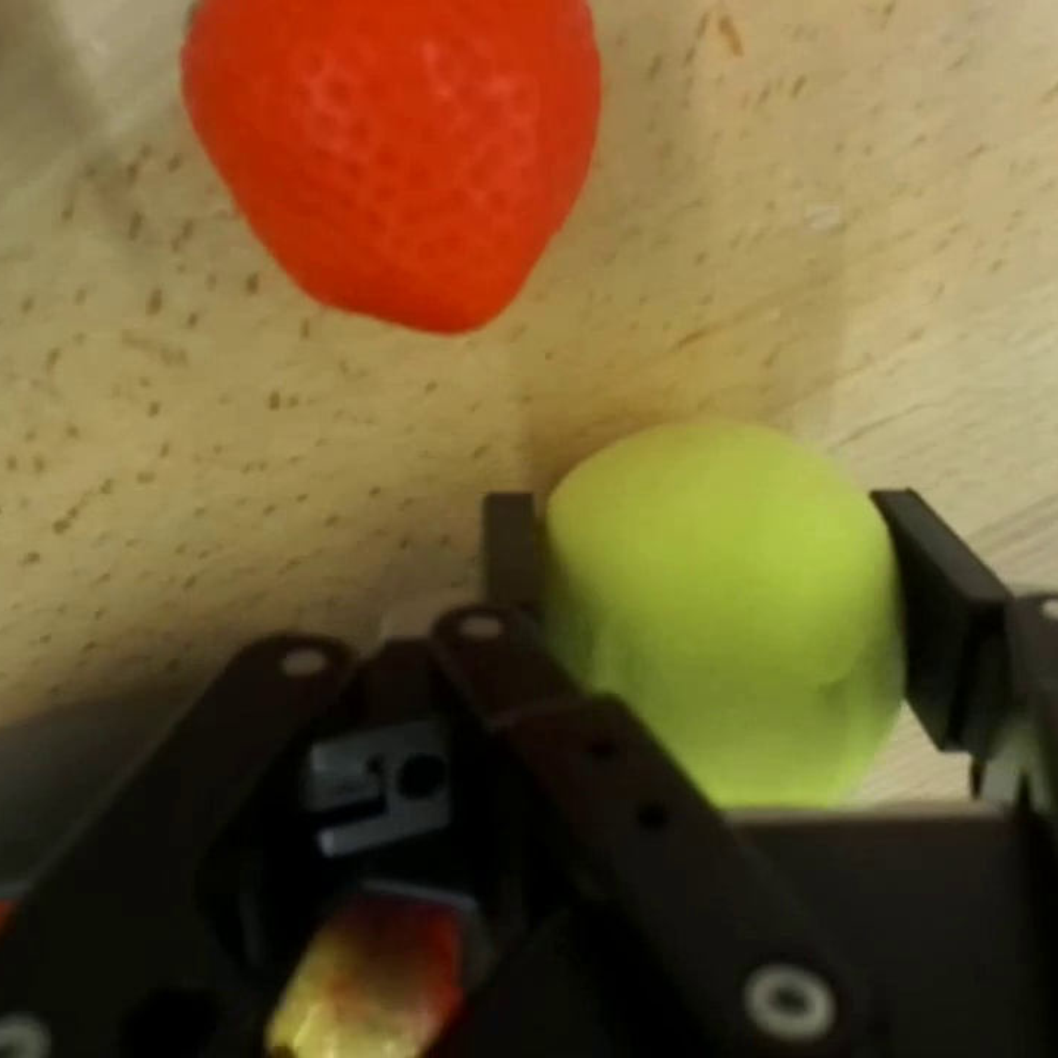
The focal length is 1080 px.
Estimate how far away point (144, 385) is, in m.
0.164
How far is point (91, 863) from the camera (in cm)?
8.6
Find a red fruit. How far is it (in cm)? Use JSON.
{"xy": [391, 112], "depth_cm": 10.9}
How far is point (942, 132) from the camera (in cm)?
15.9
